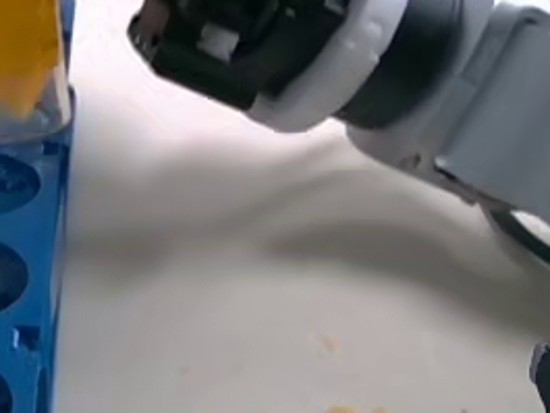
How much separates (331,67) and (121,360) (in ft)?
0.29

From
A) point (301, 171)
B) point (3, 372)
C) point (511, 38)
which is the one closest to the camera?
point (3, 372)

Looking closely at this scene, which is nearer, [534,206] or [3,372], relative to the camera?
[3,372]

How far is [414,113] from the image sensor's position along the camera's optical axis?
8.98 inches

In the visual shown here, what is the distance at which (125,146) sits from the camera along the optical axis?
0.29m

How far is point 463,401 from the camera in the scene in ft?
0.70

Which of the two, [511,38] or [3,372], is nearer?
[3,372]

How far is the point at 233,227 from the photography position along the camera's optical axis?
0.865ft

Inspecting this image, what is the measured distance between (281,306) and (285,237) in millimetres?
34

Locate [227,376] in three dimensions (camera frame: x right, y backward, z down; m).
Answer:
(-0.012, -0.207, 0.044)

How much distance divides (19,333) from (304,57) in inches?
3.72

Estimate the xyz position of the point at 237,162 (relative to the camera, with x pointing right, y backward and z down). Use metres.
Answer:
(-0.014, -0.296, -0.015)

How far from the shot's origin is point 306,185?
29.2 cm

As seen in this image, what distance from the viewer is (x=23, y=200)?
0.19 metres

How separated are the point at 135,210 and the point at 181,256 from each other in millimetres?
26

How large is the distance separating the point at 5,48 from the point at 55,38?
15 millimetres

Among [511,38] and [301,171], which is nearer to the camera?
[511,38]

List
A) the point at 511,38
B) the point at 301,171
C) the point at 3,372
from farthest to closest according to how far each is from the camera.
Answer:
the point at 301,171 > the point at 511,38 > the point at 3,372

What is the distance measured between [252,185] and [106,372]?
0.340 ft

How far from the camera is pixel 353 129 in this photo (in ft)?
0.80

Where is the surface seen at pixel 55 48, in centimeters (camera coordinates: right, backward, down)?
(-5.5, -20.7, -3.9)

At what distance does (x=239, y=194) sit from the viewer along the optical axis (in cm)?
27.9

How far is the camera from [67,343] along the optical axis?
0.21 meters
